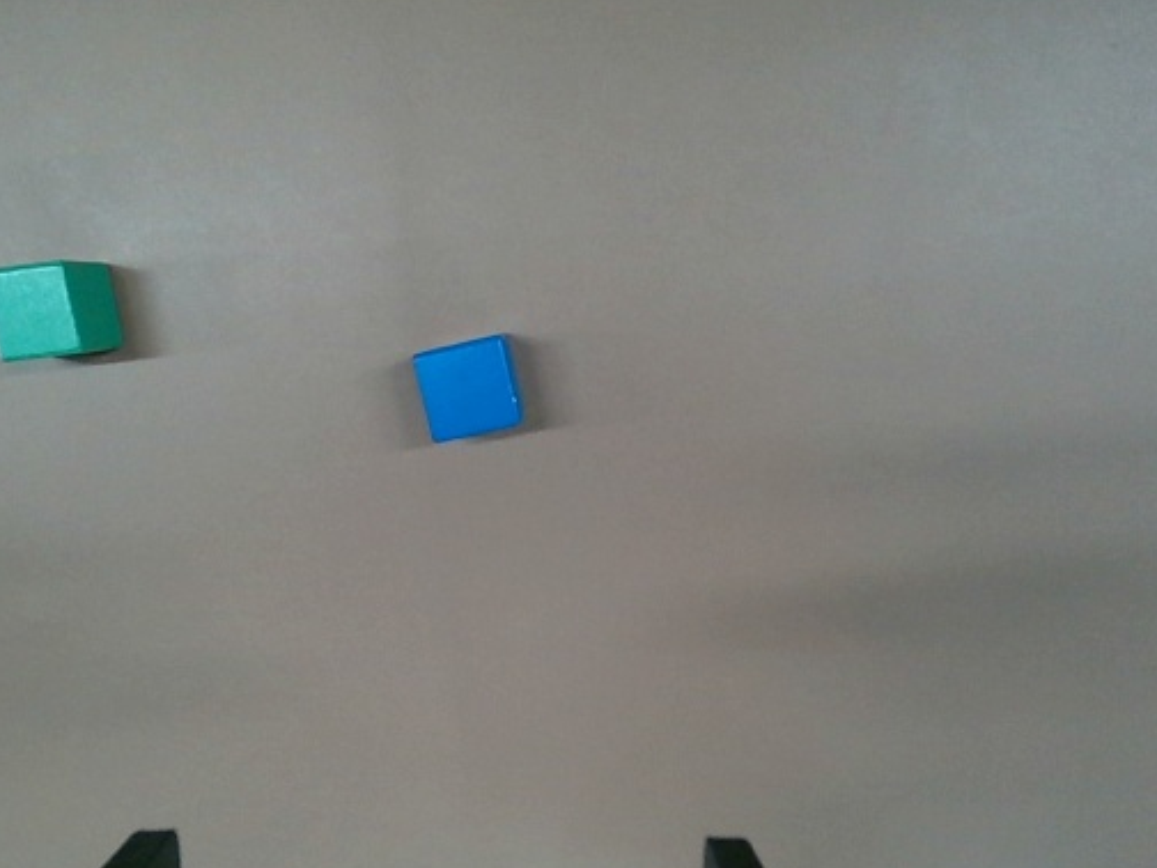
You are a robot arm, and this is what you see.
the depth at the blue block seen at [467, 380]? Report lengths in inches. It's about 19.0 in away.
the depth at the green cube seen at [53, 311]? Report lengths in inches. It's about 19.0 in away.
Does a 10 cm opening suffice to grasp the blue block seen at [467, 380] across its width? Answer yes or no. Yes
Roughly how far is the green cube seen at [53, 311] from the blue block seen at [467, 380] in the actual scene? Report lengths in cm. Close to 23.0 cm.
